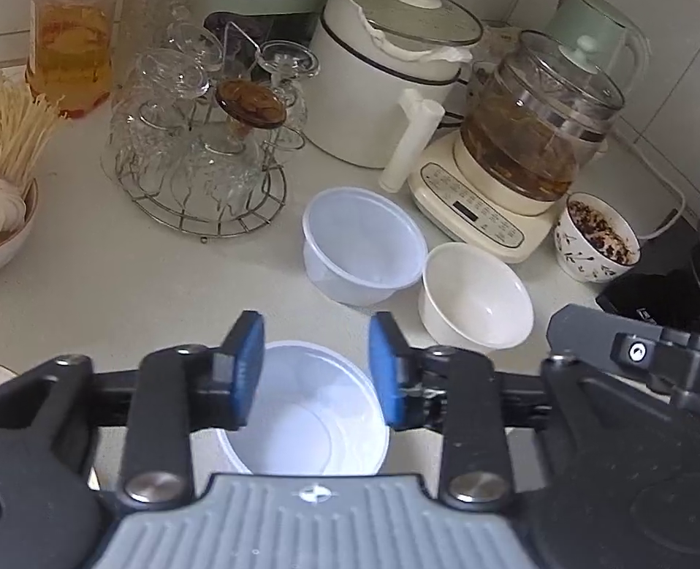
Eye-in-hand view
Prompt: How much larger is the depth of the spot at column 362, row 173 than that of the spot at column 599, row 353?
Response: approx. 43.9 cm

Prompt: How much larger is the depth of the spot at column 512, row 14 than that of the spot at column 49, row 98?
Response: approx. 62.1 cm

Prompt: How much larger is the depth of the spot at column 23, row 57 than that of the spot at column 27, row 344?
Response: approx. 15.4 cm

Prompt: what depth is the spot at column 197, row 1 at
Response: approx. 49.8 cm

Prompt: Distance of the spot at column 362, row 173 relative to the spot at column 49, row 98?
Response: approx. 35.4 cm

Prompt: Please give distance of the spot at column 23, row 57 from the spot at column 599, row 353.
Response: approx. 62.2 cm

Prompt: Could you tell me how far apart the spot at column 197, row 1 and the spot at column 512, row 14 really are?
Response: approx. 85.4 cm

